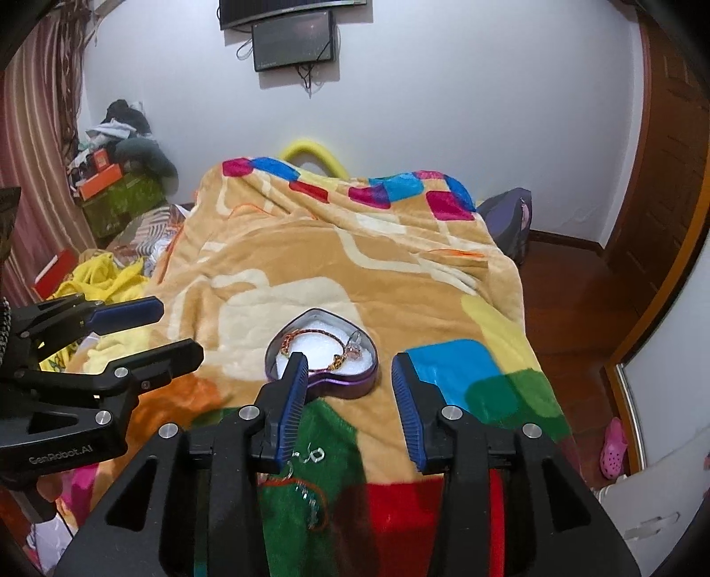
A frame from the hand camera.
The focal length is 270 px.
Question: Can you estimate how far the wooden floor at pixel column 572, row 292 is from pixel column 254, row 261? A rough figure will do.
Answer: It's about 1573 millimeters.

Question: please estimate depth for pixel column 402, row 78
A rough figure will do.
Answer: Roughly 982 millimeters from the viewpoint.

Question: How far away does the wooden floor at pixel column 572, row 292 sit from the point where this was shot? A rough figure will do.
Answer: Roughly 1128 millimeters from the viewpoint.

Question: Camera distance of pixel column 297, row 123? A rough figure will do.
Answer: Depth: 1204 millimeters.

Question: Hey, which is nearer the camera, pixel column 391, row 124 or pixel column 425, row 286?
Answer: Pixel column 425, row 286 is nearer.

